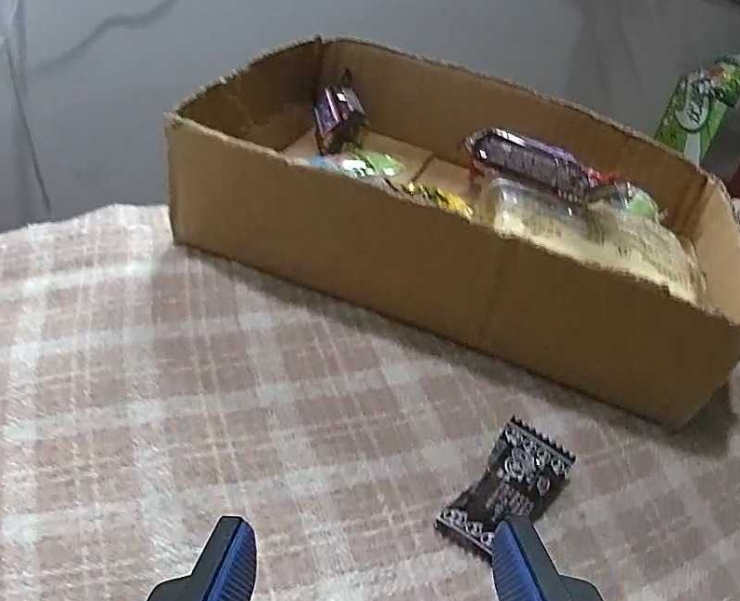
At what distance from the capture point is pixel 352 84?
0.35 m

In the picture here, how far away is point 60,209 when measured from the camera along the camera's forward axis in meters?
0.66

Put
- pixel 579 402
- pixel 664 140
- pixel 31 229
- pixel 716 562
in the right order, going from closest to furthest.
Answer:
pixel 716 562 < pixel 579 402 < pixel 31 229 < pixel 664 140

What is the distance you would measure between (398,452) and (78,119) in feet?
1.97

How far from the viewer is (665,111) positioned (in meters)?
0.89

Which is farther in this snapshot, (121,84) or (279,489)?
(121,84)

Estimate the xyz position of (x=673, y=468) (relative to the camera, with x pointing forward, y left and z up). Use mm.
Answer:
(207, -127, -66)

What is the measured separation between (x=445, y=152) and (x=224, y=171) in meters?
0.18

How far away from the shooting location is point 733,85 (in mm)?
777

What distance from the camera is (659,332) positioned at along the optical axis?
193 mm

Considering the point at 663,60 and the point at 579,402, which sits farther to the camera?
the point at 663,60

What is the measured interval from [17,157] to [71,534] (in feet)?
2.00

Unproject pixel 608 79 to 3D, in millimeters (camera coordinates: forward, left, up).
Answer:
(810, -371, 361)

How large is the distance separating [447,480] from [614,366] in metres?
0.08

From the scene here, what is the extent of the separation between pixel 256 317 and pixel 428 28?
1.891 ft

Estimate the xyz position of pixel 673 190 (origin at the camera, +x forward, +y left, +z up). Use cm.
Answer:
(31.4, -18.5, 7.3)

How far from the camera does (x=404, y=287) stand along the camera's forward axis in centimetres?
22.6

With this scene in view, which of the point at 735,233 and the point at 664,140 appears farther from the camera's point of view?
the point at 664,140

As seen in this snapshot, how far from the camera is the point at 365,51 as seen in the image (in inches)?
13.38

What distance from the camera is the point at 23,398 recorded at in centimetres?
18.3

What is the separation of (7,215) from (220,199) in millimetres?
571

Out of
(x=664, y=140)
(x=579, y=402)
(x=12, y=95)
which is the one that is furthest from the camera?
(x=664, y=140)

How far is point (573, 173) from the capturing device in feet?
0.80
